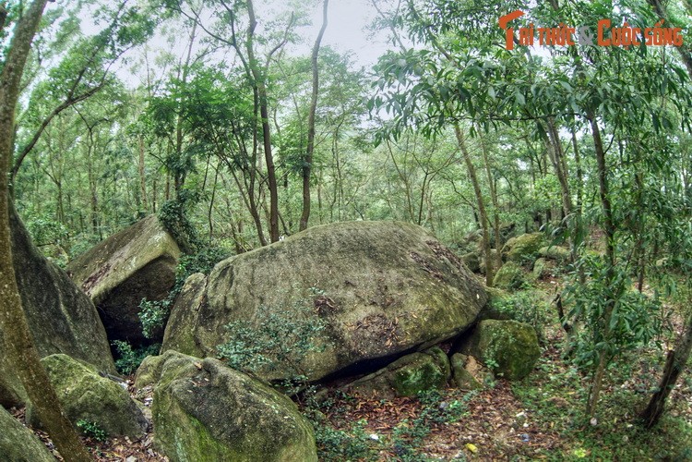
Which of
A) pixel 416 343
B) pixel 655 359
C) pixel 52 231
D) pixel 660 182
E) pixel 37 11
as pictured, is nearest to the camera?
pixel 37 11

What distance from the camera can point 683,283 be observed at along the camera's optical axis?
16.5 feet

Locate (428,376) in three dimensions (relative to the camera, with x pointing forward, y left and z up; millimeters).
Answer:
(7055, -1331, -2343)

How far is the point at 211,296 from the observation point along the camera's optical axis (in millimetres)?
7797

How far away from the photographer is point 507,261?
53.8 feet

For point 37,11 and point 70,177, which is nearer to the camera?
point 37,11

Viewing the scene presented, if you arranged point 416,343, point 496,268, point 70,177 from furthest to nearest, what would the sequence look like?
1. point 70,177
2. point 496,268
3. point 416,343

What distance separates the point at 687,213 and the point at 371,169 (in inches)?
759

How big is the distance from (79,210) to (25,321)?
23.1 meters

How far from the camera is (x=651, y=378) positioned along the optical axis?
535 cm

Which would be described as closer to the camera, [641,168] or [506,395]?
[641,168]

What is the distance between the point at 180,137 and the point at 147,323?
800 centimetres

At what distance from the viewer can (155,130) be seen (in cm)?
1193

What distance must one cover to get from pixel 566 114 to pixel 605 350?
2809 mm

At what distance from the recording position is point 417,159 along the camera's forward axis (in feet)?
52.4

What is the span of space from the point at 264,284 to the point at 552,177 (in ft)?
23.9

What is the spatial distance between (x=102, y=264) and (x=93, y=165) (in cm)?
1471

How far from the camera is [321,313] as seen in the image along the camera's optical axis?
732 centimetres

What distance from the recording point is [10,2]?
26.5 ft

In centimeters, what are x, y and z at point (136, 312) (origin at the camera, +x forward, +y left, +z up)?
(925, 444, -173)

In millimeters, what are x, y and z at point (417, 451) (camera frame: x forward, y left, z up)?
(5387, -880, -2709)

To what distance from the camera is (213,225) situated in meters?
19.1
